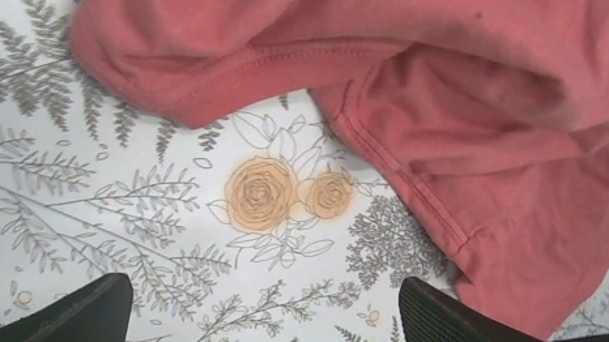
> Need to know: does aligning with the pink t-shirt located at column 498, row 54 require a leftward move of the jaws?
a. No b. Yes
a.
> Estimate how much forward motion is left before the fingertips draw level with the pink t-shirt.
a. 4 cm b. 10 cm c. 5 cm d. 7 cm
b.
